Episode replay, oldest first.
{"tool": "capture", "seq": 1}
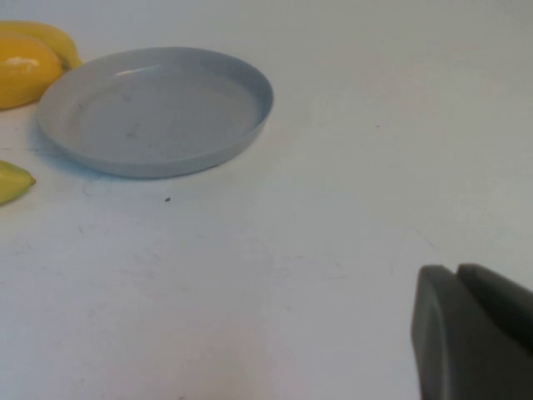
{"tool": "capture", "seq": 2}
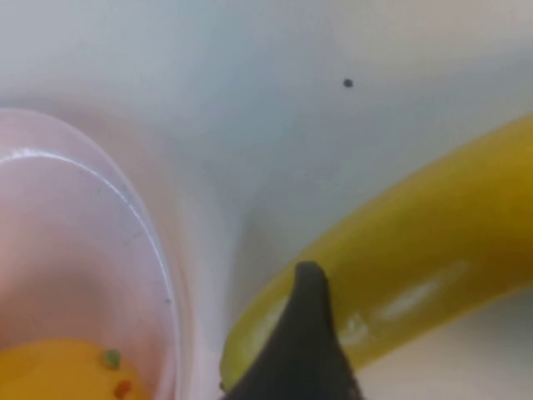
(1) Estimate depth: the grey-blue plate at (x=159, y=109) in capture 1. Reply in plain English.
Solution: I'd estimate 0.447 metres.
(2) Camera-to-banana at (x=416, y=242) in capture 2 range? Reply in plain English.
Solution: It's roughly 0.118 metres from the lens.
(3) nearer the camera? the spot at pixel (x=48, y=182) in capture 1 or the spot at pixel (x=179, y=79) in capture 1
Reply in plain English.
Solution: The spot at pixel (x=48, y=182) in capture 1 is closest.
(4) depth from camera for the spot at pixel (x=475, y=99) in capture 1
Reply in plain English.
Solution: 0.476 metres or so.
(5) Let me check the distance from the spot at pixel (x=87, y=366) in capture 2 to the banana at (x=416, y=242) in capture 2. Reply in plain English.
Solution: About 0.111 metres apart.
